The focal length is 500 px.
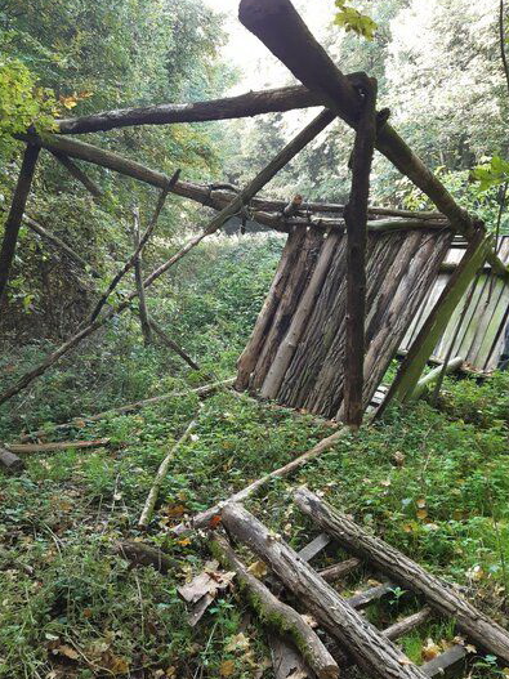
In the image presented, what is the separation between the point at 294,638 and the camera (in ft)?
9.02

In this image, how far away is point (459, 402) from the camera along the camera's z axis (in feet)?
20.0

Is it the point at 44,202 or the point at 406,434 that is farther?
the point at 44,202

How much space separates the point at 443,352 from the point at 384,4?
670 inches

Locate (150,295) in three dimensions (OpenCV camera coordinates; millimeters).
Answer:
(-2272, -957, 10758)

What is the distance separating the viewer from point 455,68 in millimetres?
14869

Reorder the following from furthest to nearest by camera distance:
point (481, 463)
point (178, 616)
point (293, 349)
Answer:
point (293, 349) > point (481, 463) > point (178, 616)

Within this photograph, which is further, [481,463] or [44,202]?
[44,202]

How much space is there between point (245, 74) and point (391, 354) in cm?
2771

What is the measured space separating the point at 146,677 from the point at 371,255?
4231mm

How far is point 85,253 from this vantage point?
8.32 meters

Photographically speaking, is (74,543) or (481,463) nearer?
(74,543)

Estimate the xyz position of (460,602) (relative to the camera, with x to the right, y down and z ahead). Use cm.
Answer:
(118, 150, 290)

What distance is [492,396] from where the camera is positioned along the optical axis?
20.2 feet

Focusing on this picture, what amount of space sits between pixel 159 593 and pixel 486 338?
20.6 feet

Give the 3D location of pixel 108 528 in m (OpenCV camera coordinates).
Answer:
(-1.14, 1.48, 3.91)

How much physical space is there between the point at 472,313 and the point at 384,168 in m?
10.2

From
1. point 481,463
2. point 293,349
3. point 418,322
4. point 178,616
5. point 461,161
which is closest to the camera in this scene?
point 178,616

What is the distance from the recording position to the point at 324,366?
5388 millimetres

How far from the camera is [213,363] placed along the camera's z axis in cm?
837

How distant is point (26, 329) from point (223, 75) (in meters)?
15.0

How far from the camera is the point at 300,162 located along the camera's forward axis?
21.5 metres

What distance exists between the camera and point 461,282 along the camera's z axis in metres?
5.48
